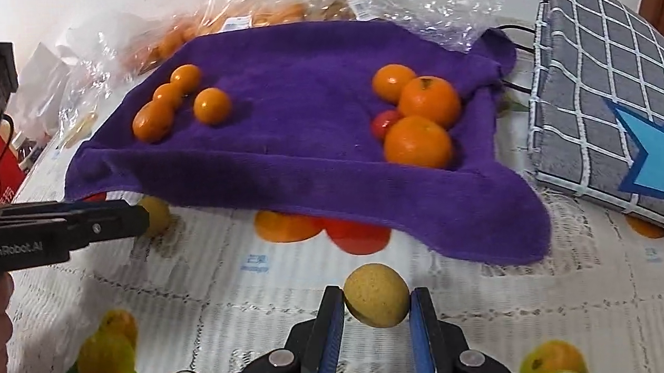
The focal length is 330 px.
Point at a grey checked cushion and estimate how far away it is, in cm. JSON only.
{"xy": [599, 59], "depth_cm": 23.4}
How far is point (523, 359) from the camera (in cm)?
13.2
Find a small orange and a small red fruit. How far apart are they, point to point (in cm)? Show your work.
Small orange: pixel (415, 140), depth ≈ 17.7 cm
Small red fruit: pixel (386, 118), depth ≈ 20.2 cm
Difference across the image ≈ 2.5 cm
Depth difference = 20.2 − 17.7 = 2.5 cm
Straight-line distance = √(difference across the image² + depth difference²) = √(2.5² + 2.5²) = 3.5 cm
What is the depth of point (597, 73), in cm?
23.0
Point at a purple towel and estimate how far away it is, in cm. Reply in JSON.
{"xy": [295, 147], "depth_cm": 21.7}
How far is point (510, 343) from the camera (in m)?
0.14
